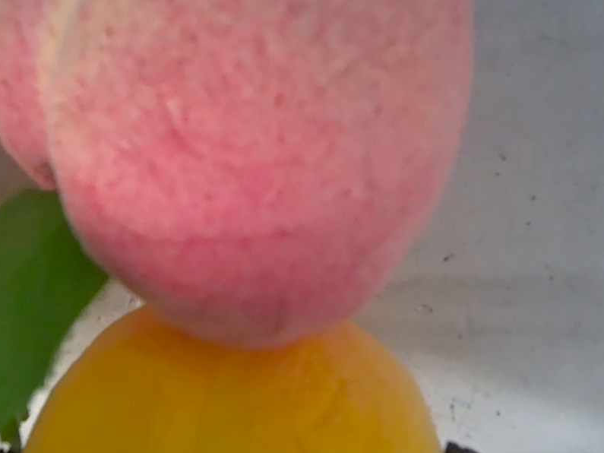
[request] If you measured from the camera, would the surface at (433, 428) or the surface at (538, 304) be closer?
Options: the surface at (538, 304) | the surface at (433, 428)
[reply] the surface at (433, 428)
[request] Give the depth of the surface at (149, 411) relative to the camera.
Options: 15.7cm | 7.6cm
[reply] 7.6cm
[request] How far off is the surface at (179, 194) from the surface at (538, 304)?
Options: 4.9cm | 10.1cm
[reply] 10.1cm
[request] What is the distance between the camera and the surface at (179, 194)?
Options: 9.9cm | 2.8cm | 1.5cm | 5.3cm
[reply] 5.3cm
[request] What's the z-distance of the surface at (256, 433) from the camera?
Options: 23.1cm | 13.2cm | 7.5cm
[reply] 7.5cm
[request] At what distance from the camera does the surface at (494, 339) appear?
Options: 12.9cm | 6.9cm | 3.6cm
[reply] 12.9cm
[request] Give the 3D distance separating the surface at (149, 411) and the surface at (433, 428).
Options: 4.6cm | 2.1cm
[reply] 4.6cm
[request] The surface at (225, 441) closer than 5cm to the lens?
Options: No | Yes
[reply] No
